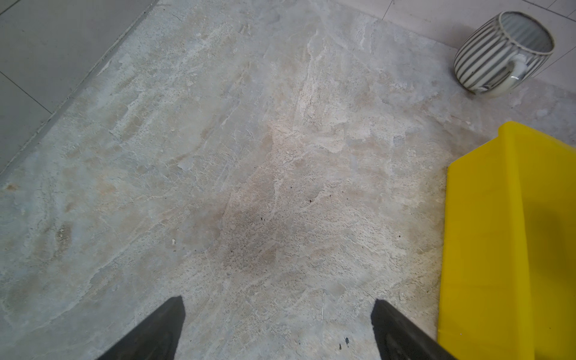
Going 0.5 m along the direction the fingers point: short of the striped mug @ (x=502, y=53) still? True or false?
False
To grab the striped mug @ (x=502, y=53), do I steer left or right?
Right
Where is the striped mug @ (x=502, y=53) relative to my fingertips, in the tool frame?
0.285 m to the right, 0.111 m up and 0.243 m forward
